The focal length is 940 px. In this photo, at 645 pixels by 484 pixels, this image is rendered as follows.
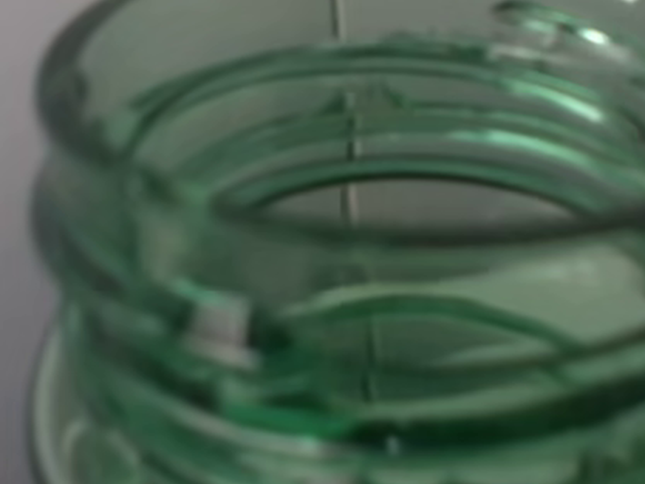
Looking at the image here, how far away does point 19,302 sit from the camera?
0.431m

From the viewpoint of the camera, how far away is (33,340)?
44.4 centimetres

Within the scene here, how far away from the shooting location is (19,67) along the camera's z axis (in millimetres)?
384

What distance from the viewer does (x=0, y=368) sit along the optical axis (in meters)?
0.442
